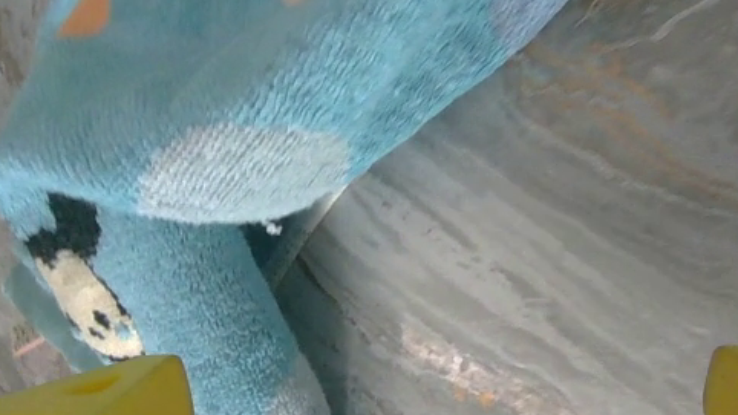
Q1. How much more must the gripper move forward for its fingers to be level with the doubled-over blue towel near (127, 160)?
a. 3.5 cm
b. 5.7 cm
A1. a. 3.5 cm

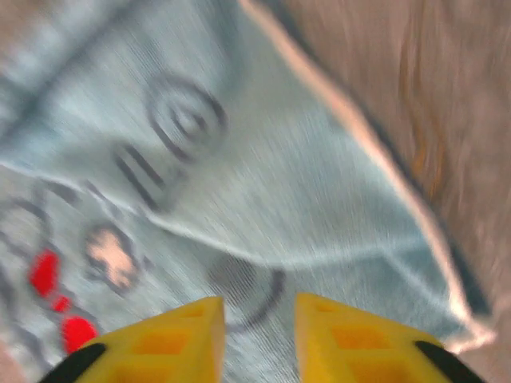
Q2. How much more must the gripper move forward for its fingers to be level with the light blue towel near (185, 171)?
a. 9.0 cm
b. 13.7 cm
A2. a. 9.0 cm

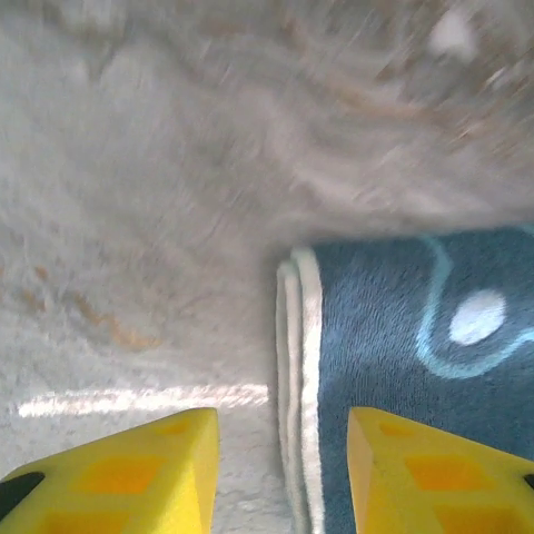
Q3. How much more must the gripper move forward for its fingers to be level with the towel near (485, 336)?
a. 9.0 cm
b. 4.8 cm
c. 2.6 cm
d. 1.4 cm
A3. a. 9.0 cm

